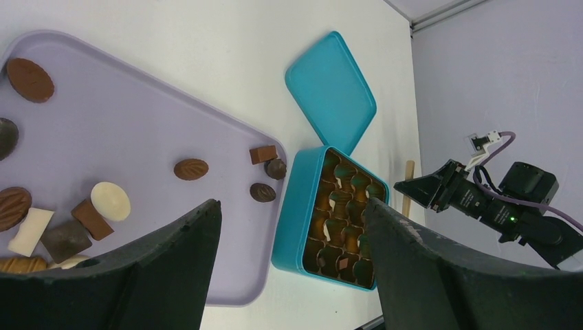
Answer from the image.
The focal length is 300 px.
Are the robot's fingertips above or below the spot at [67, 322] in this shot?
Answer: above
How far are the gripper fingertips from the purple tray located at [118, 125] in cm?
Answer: 23.4 centimetres
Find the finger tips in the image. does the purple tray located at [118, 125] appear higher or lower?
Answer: higher
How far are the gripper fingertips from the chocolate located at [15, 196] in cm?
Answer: 23.3 centimetres
